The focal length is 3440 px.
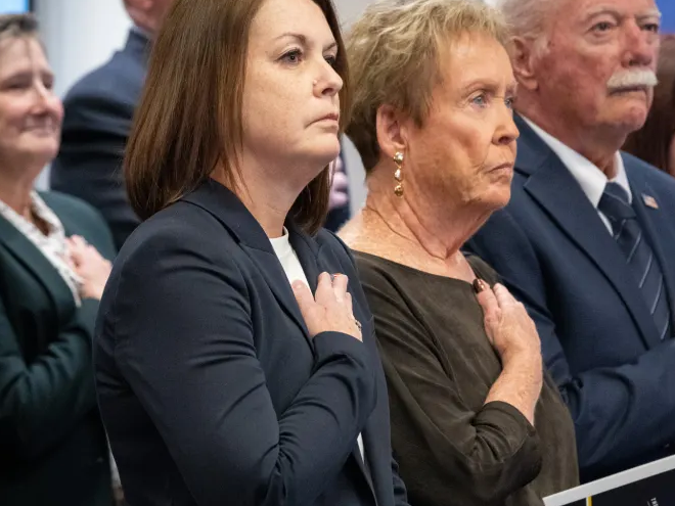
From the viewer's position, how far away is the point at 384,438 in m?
4.33

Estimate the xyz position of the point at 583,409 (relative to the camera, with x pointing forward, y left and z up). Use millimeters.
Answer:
(5238, -375, -239)

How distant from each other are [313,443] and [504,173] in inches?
48.7

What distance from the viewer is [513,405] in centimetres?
473

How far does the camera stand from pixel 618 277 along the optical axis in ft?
18.3

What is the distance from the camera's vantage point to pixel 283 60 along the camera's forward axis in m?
4.20

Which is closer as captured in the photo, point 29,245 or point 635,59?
point 635,59

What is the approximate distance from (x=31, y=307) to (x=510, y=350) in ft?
8.39

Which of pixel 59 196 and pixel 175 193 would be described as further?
pixel 59 196

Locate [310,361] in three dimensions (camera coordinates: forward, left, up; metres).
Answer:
(4.09, 0.03, -0.13)

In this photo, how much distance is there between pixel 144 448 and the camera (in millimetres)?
3962

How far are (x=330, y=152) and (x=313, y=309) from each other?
201 mm

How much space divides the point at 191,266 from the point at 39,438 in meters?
3.20

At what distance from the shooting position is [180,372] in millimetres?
3769

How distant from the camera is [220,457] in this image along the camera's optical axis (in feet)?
12.2

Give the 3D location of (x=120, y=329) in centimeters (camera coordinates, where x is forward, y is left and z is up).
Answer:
(389, 25, -9)

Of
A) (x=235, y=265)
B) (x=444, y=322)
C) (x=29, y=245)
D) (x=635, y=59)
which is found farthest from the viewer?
(x=29, y=245)

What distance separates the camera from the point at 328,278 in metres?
4.24

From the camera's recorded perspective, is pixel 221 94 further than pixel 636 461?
No

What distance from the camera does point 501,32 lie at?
16.8 ft

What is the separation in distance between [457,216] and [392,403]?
42cm

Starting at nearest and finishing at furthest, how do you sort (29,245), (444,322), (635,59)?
(444,322) < (635,59) < (29,245)

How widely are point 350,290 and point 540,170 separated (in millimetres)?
1325
